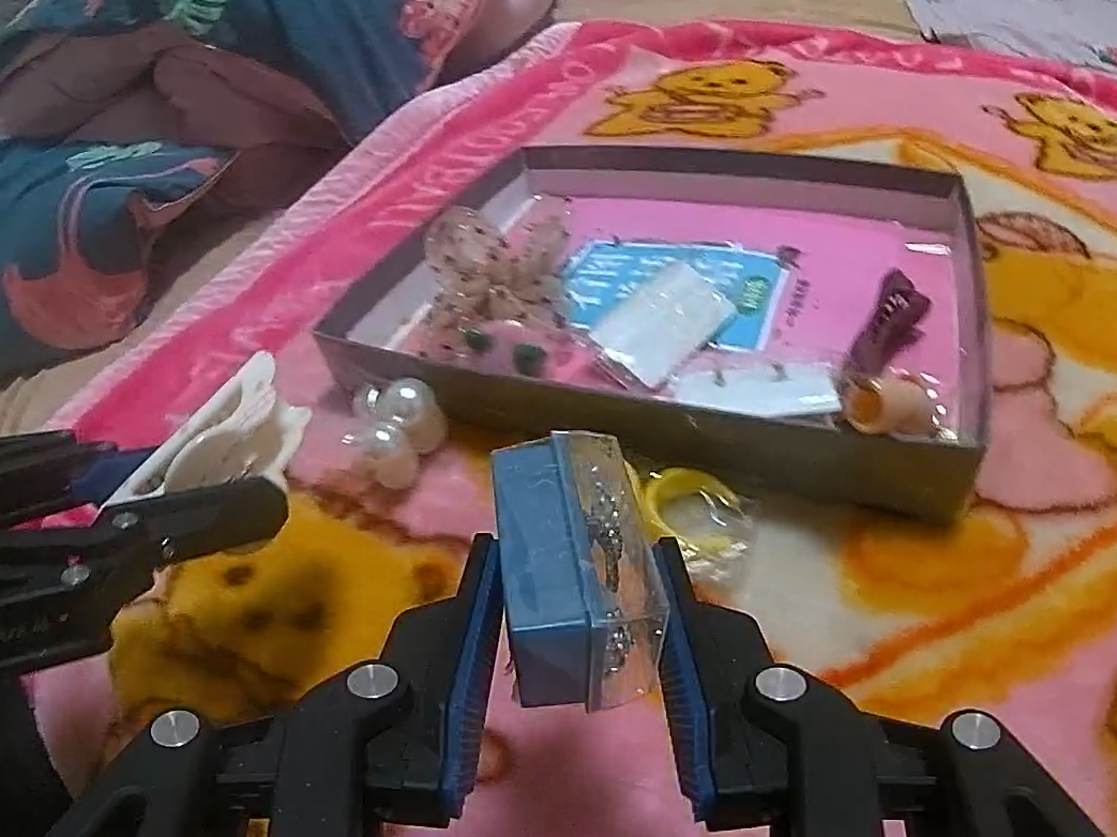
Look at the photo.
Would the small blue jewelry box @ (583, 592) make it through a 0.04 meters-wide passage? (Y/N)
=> Y
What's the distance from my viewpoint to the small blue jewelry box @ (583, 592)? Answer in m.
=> Looks like 0.10 meters.
